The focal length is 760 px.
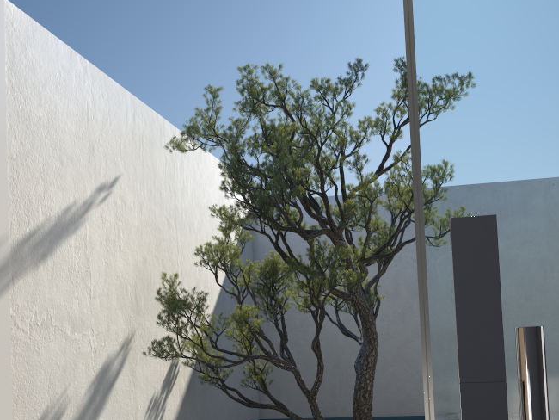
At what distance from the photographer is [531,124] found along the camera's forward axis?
11.3 ft

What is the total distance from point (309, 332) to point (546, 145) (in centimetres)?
630

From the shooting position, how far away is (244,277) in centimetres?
664

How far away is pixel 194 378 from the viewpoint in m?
7.12

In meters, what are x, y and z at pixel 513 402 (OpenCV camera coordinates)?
(1.03, 0.84, 3.26)

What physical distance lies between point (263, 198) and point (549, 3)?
272 cm

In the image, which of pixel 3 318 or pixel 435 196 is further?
pixel 3 318

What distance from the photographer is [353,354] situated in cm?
922

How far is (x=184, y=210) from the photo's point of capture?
728 cm

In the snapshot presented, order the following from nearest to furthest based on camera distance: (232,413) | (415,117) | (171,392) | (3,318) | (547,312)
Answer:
(547,312) → (415,117) → (3,318) → (171,392) → (232,413)

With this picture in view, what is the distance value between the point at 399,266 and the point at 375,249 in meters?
2.71

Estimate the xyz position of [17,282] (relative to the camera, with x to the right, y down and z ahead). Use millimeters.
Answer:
(-1499, 416, 4351)

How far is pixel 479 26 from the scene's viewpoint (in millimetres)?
3559

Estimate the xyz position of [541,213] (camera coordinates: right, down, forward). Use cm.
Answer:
(115, 2, 336)

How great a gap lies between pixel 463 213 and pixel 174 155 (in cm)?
415

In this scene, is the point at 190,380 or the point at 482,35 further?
the point at 190,380

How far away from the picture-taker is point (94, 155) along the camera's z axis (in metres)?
5.50

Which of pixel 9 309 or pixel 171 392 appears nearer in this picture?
pixel 9 309

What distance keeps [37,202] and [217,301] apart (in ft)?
11.8

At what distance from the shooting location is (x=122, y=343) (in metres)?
5.63

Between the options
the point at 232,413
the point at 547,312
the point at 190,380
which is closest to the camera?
the point at 547,312

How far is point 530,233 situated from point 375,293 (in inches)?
132

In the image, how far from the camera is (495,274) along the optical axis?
2.89ft
